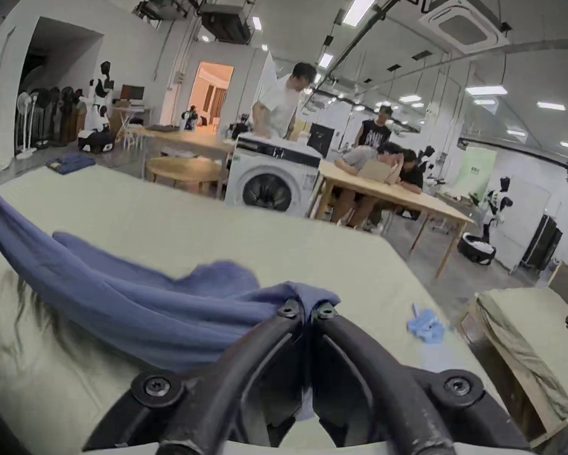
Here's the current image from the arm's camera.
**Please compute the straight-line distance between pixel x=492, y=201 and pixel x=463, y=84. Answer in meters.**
About 4.883 meters, straight-line.

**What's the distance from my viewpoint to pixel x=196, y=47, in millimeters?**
4402 millimeters, roughly.

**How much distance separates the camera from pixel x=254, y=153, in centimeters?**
Depth: 132.7 centimeters.

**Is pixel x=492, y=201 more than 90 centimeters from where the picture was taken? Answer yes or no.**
yes

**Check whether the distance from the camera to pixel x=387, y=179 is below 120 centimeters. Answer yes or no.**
no

